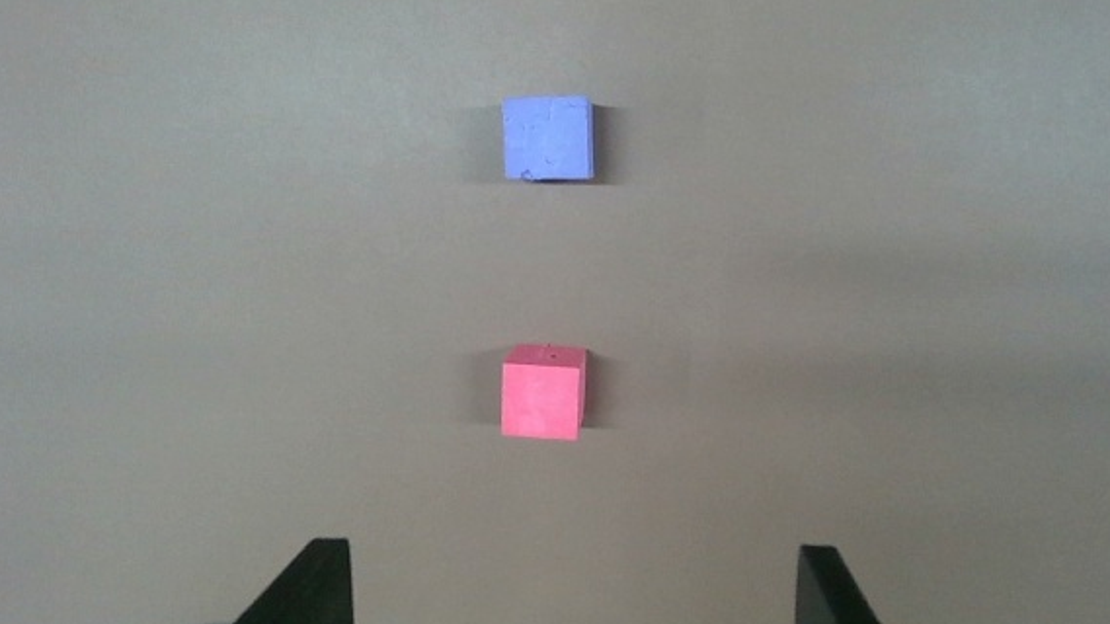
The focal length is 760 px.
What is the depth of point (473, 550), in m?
0.67
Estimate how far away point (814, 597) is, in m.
0.14
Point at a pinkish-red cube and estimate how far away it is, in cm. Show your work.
Location: (541, 392)
Opposite edges: (540, 439), (545, 346)
Apparent size = √((545 - 540)² + (439 - 346)²) = 93 px
Physical size ≈ 7.5 cm
Distance from the camera = focal length × physical size / apparent size = 760 × 7.5 / 93 = 61.3 cm
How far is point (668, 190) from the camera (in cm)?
61.1
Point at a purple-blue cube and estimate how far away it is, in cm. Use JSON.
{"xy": [549, 137], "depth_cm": 55.0}
